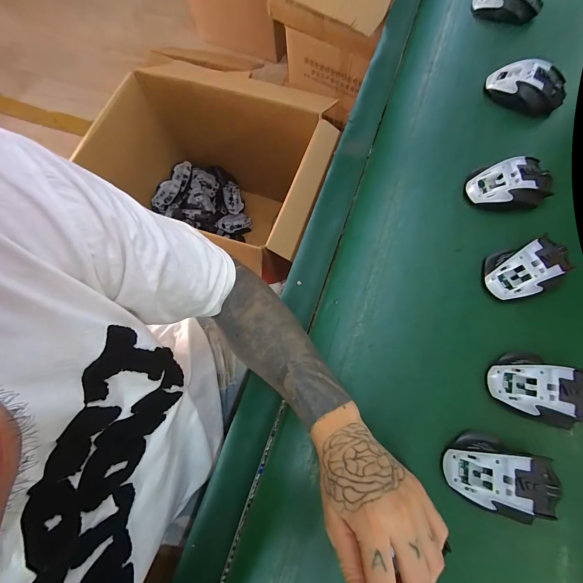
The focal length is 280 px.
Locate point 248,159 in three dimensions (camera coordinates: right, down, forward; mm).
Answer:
(-137, -414, 890)

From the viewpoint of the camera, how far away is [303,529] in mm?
351

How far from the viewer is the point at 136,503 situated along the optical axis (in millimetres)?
308

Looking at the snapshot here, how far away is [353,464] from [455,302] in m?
0.261

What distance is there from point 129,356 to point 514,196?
51.6 centimetres

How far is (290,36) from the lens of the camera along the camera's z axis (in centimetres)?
104.2

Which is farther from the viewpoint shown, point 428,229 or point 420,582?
point 428,229

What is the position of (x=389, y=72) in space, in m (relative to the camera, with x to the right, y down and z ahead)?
(0.178, -0.396, 0.513)

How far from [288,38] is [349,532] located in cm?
140.9

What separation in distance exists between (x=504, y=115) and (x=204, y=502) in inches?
28.96

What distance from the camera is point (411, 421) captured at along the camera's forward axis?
343 mm

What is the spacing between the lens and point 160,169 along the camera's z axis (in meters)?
0.886

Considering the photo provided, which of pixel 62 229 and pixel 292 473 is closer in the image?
pixel 62 229

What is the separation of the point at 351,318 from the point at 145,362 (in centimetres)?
25.1

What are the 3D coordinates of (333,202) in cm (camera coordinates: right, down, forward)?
(6.5, -13.7, 43.8)

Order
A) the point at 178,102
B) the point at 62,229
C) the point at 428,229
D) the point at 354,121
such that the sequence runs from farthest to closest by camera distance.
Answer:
the point at 178,102, the point at 354,121, the point at 428,229, the point at 62,229

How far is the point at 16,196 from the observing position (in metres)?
0.151

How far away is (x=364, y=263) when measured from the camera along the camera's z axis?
0.408 metres

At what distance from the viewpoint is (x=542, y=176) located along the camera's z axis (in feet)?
1.330

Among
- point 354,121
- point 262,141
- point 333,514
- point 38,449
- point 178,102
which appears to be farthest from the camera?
point 262,141

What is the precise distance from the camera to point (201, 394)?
0.456 metres

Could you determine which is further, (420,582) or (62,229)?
(420,582)
